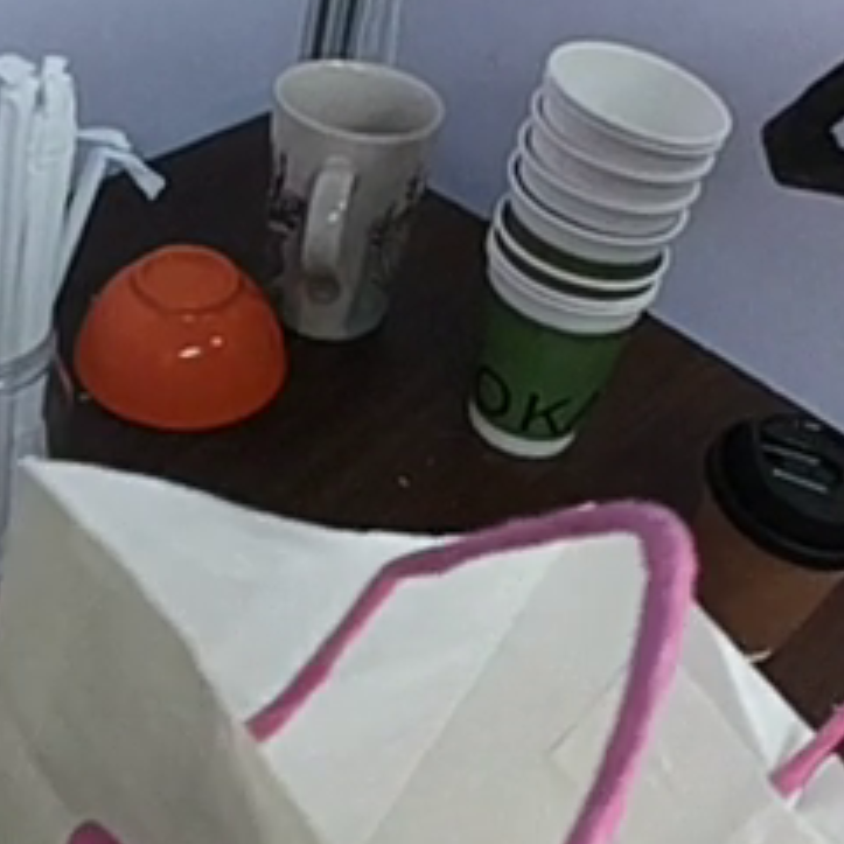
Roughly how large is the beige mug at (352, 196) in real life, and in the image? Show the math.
Physical size ≈ 15.6 cm
Edge pixels: (344, 336), (361, 63)
Apparent size = √((361 − 344)² + (336 − 63)²) = 274 px
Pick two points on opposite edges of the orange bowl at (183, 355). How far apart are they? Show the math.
Physical size ≈ 9.8 cm
Edge pixels: (180, 246), (180, 429)
Apparent size = 429 − 246 = 183 px
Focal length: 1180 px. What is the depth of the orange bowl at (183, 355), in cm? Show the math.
Distance from the camera = focal length × physical size ÷ apparent size = 1180 × 9.8 ÷ 183 = 63.2 cm
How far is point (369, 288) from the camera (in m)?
0.65
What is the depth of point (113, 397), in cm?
59.5
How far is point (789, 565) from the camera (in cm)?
48.6
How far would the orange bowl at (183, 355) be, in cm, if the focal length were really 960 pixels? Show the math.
Distance from the camera = focal length × physical size ÷ apparent size = 960 × 9.8 ÷ 183 = 51.4 cm
